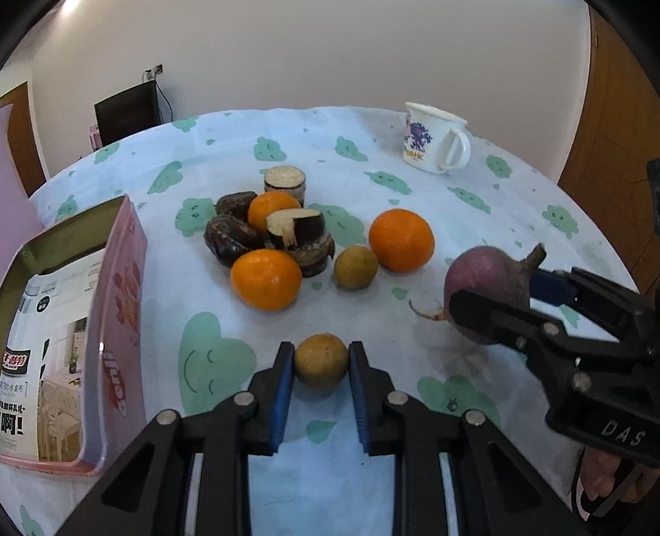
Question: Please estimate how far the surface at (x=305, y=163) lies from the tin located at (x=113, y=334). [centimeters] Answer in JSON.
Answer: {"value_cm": 29}

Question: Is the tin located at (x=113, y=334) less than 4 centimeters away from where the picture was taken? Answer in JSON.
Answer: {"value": false}

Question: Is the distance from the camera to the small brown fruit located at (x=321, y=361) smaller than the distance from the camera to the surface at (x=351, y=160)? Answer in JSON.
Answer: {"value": true}

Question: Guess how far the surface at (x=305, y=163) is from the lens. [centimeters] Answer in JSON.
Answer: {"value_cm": 32}

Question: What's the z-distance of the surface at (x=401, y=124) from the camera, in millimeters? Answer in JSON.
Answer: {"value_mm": 416}

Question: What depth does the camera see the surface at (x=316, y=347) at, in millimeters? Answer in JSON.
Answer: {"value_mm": 106}

